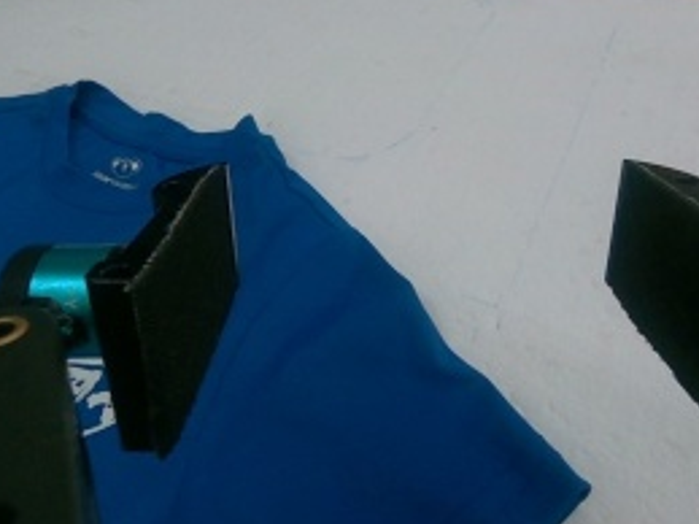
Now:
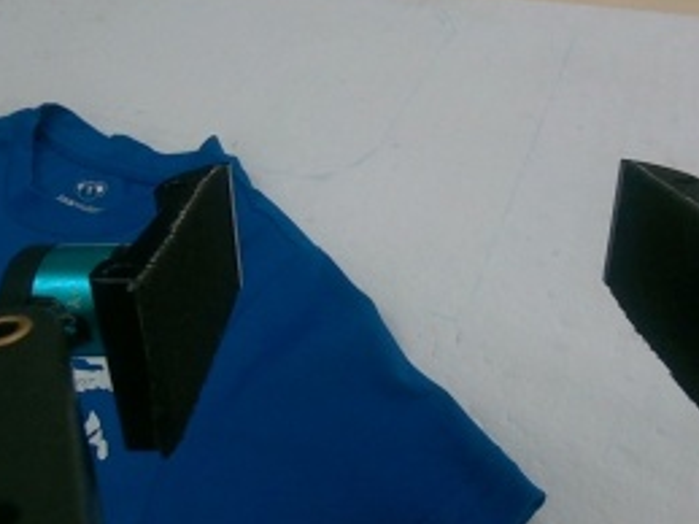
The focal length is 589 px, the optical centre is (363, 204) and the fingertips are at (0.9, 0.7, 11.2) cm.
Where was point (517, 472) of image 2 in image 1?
[559, 462]
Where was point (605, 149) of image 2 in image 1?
[651, 136]
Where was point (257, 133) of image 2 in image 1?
[293, 113]
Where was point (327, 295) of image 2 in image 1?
[363, 277]
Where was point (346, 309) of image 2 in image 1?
[383, 292]
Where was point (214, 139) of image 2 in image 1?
[250, 118]
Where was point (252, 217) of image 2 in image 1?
[287, 197]
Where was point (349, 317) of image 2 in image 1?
[385, 300]
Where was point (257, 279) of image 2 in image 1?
[291, 261]
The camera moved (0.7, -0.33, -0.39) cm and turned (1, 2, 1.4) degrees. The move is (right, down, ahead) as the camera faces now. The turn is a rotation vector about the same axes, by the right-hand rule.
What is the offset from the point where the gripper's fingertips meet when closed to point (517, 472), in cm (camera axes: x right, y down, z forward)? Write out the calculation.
In image 1: (559, 462)
Lens distortion: small
Without the rotation = (559, 462) rotated by (-1, -2, -1.4) degrees = (544, 467)
Disparity in x = 544 − 517 = 27 px
Pixels from centre = 544 − 363 = 181 px
Depth = (focal length × move right − pixels from centre × move ahead) / disparity = (589 × 0.7 − 181 × (-0.39)) / 27 = (412.3 − (-70.59)) / 27 = 482.89 / 27 = 17.9 cm
Right of the camera = (x − centre x) × depth / focal length = (517 − 363) × 17.9 / 589 = 4.7 cm
Down from the camera = (y − centre y) × depth / focal length = (472 − 204) × 17.9 / 589 = 8.1 cm
From the fingertips = (right, down, depth) − fingertips = (4.7, 8.1, 17.9) − (0.9, 0.7, 11.2) = (3.8, 7.4, 6.7) cm
Between the fingers? no
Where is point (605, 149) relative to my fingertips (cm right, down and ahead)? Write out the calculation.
In image 1: (651, 136)
Lens distortion: small
Without the rotation = (651, 136) rotated by (-1, -2, -1.4) degrees = (624, 141)
Disparity in x = 624 − 605 = 19 px
Pixels from centre = 624 − 363 = 261 px
Depth = (focal length × move right − pixels from centre × move ahead) / disparity = (589 × 0.7 − 261 × (-0.39)) / 19 = (412.3 − (-101.79)) / 19 = 514.09 / 19 = 27.1 cm
Right of the camera = (x − centre x) × depth / focal length = (605 − 363) × 27.1 / 589 = 11.1 cm
Down from the camera = (y − centre y) × depth / focal length = (149 − 204) × 27.1 / 589 = -2.5 cm
From the fingertips = (right, down, depth) − fingertips = (11.1, -2.5, 27.1) − (0.9, 0.7, 11.2) = (10.2, -3.2, 15.9) cm
Between the fingers? no
